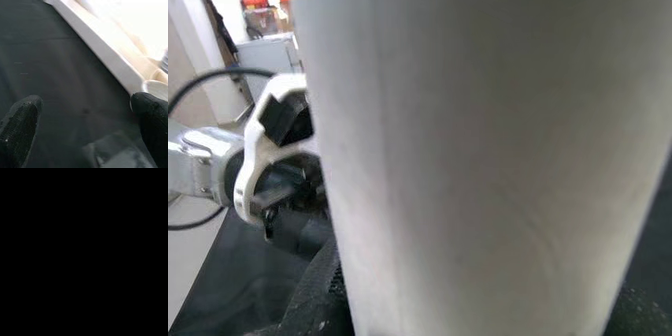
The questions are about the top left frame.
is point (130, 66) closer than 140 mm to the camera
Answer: No
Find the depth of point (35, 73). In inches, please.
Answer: It's about 7.4 in away.
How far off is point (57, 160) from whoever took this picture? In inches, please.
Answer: It's roughly 4.6 in from the lens.
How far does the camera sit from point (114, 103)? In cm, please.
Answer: It's roughly 18.9 cm from the lens.
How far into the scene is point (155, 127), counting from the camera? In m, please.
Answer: It's about 0.072 m away.
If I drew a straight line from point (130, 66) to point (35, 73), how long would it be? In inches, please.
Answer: Around 5.3 in, point to point.
